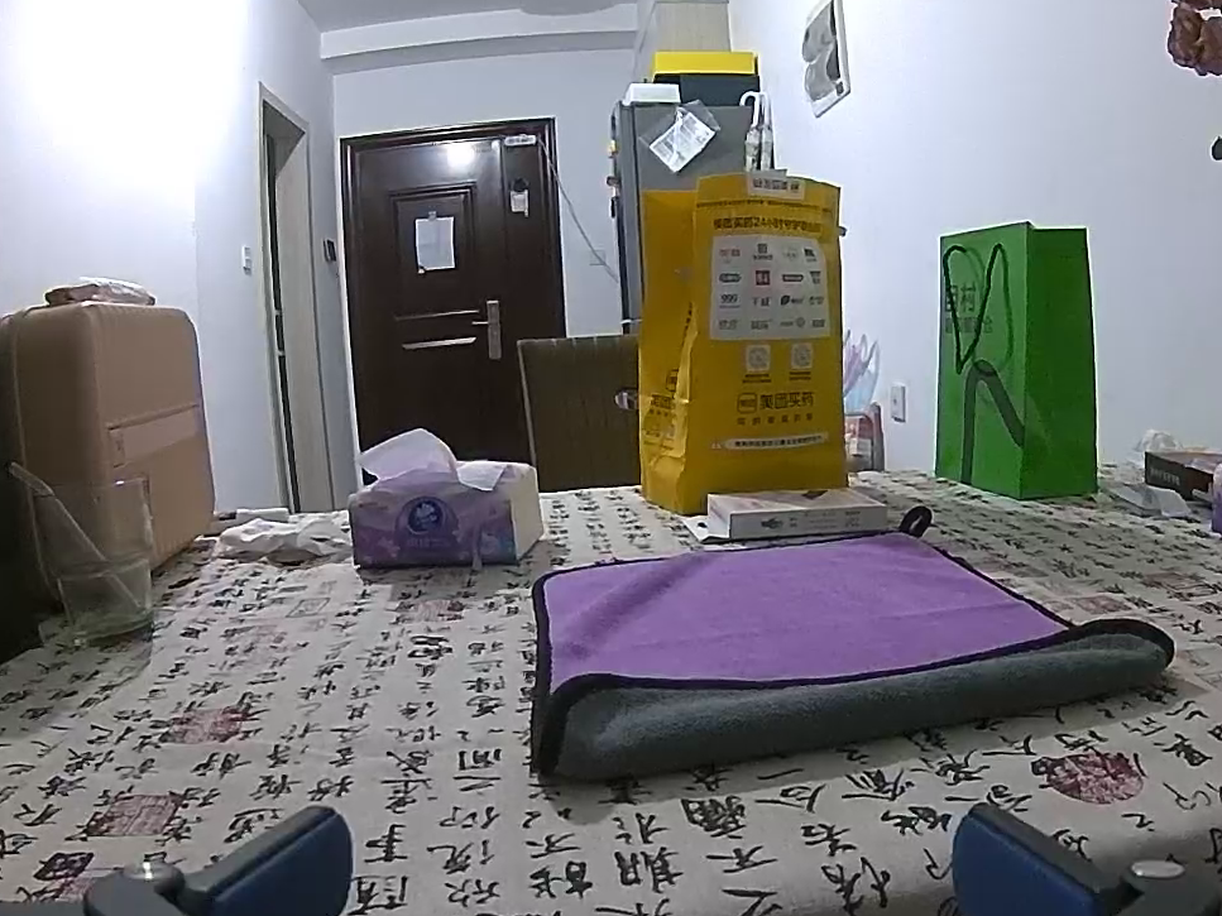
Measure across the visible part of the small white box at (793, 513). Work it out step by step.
Actual size ≈ 14.4 cm
Opposite edges: (707, 517), (887, 510)
Size in pixels = sqrt((887 - 707)^2 + (517 - 510)^2) = 180 px
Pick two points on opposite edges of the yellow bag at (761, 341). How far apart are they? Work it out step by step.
Actual size ≈ 18.9 cm
Opposite edges: (640, 345), (841, 340)
Size in pixels = sqrt((841 - 640)^2 + (345 - 340)^2) = 201 px
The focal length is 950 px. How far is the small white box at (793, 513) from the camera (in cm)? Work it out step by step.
Distance = focal length * actual size / size in pixels = 950 * 14.4 / 180 = 76.0 cm
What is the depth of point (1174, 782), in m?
0.309
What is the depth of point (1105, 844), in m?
0.278
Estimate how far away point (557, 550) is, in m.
0.740
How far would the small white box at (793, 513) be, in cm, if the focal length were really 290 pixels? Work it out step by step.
Distance = focal length * actual size / size in pixels = 290 * 14.4 / 180 = 23.2 cm
